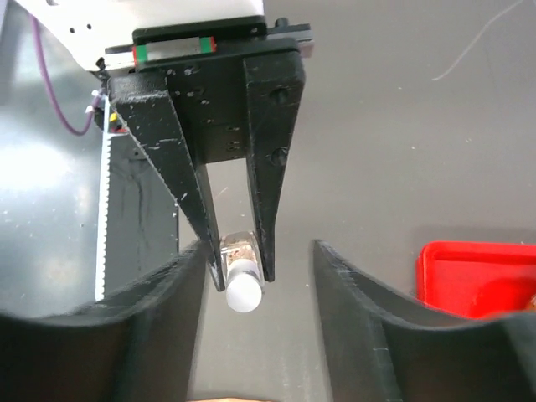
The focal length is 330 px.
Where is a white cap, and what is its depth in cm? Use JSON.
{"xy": [244, 291], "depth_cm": 13.8}
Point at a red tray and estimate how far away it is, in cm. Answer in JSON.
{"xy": [467, 280], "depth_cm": 46.4}
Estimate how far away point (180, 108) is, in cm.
14.2
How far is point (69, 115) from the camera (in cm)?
56.8
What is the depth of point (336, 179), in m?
0.512
